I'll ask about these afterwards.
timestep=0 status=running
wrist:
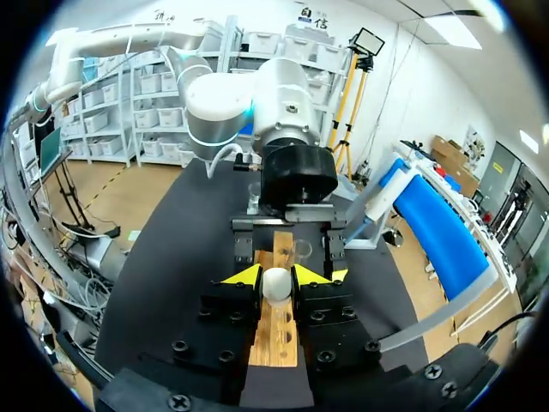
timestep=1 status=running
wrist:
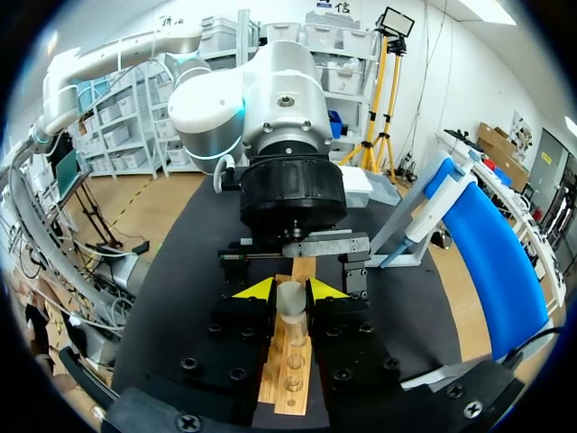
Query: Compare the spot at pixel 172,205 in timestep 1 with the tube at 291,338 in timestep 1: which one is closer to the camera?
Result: tube at 291,338 in timestep 1
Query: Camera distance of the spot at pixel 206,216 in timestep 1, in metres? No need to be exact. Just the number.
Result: 0.5
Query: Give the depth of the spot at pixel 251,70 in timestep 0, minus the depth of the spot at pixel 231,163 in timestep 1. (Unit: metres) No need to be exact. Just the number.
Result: 1.1
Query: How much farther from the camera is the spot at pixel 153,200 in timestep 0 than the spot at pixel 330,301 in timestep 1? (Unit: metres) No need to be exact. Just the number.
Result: 1.4
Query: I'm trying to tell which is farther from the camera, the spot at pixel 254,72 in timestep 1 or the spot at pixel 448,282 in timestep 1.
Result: spot at pixel 448,282 in timestep 1
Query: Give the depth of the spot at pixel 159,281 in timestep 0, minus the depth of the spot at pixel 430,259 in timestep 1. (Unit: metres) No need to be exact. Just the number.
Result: -0.1
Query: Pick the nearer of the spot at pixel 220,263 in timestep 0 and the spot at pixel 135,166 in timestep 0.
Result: spot at pixel 220,263 in timestep 0
